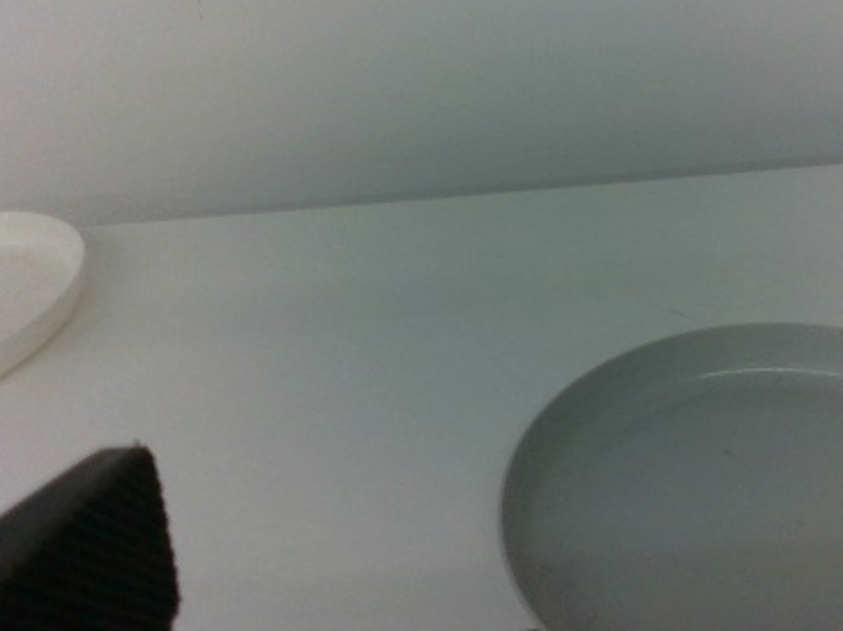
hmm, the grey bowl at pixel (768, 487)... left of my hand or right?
Right.

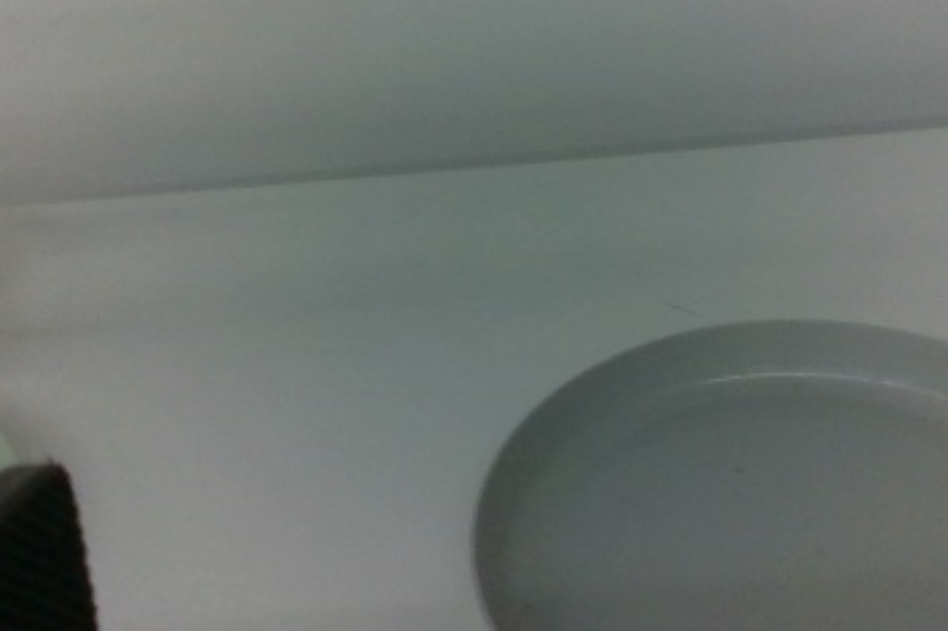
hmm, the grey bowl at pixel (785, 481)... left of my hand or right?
Right.

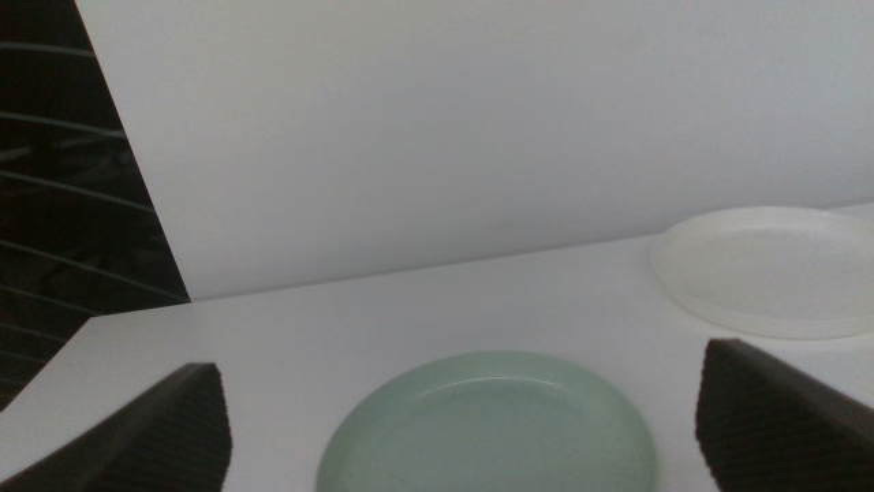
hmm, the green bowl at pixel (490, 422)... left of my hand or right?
Right.

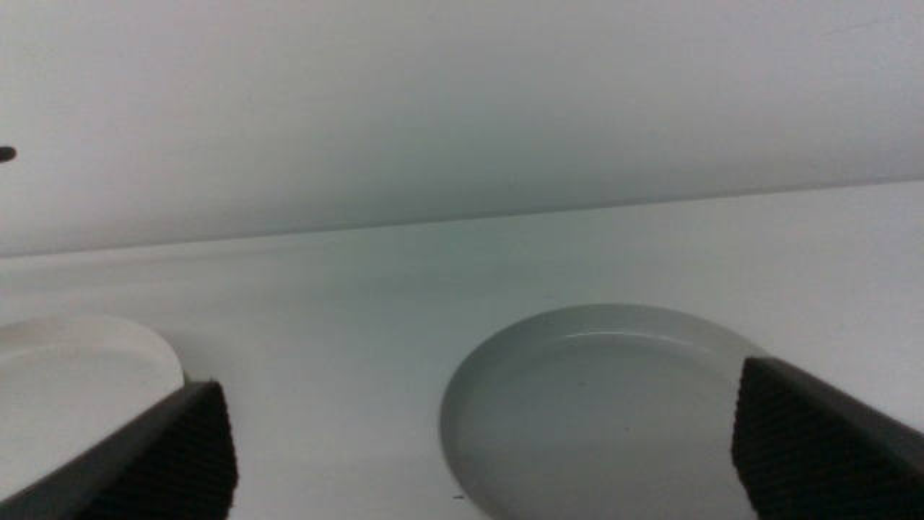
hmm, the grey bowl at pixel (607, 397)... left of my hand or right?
Right.

